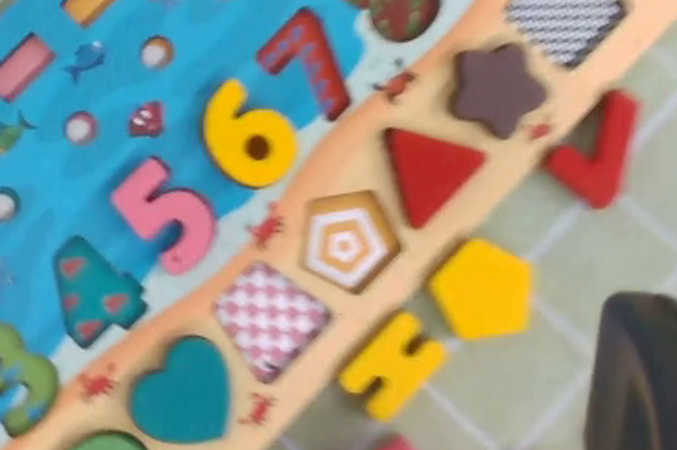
the yellow pentagon how wide
A rough figure will do.
Answer: 4 centimeters
What depth would a depth sensor at the camera report for the yellow pentagon?
(1) 22 centimeters (2) 40 centimeters
Answer: (2)
